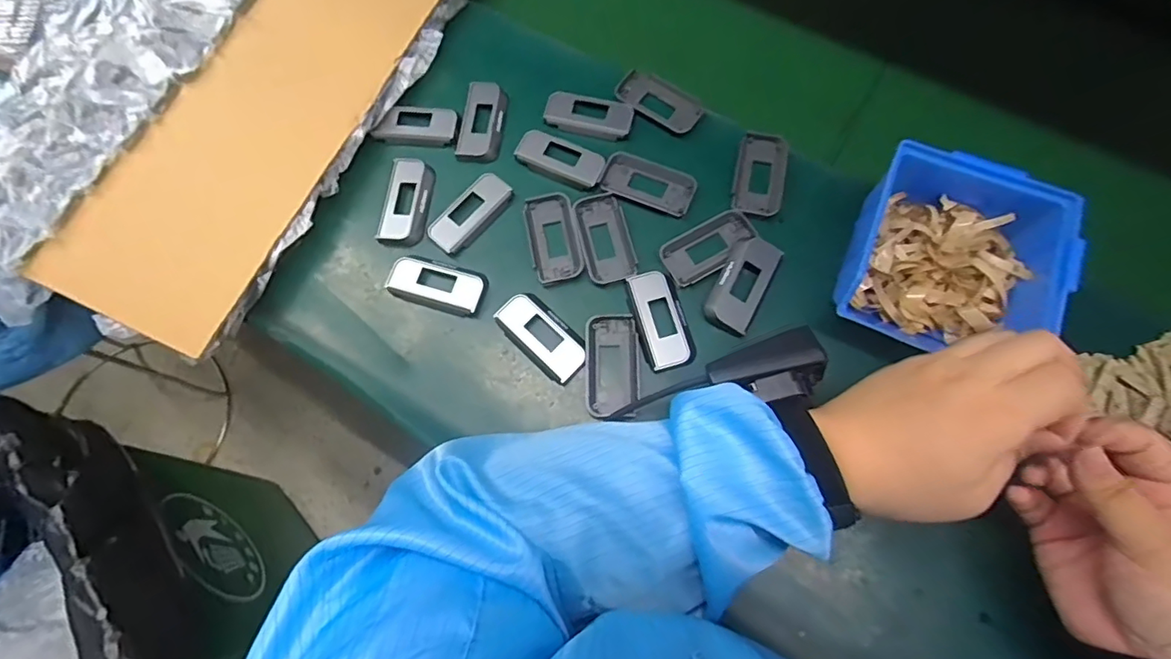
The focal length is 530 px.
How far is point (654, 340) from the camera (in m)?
0.398
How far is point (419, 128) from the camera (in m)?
0.466
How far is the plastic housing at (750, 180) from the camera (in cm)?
43.6
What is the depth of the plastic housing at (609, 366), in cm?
39.2
